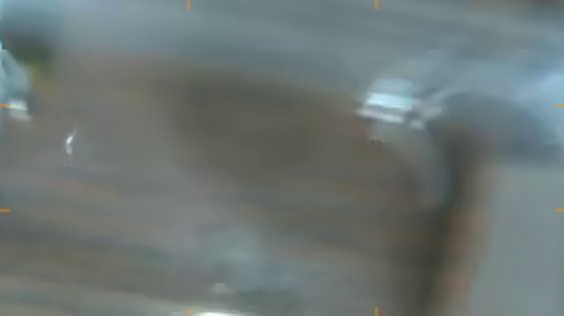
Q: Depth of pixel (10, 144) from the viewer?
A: Depth: 18.5 cm.
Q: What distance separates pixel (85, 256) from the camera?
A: 18.7 cm, roughly.
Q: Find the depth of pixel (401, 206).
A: 18.9 cm, roughly.
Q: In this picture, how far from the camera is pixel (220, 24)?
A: Estimated at 18.6 cm.
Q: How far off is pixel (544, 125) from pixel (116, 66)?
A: Around 13.3 cm, point to point.
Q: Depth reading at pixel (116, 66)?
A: About 18.4 cm.
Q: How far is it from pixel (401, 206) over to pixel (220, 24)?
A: Roughly 8.1 cm.
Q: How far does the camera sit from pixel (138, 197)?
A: It's 18.7 cm away.
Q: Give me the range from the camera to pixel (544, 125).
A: Looks like 18.6 cm.
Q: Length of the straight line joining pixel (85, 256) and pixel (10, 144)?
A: Approximately 4.3 cm.
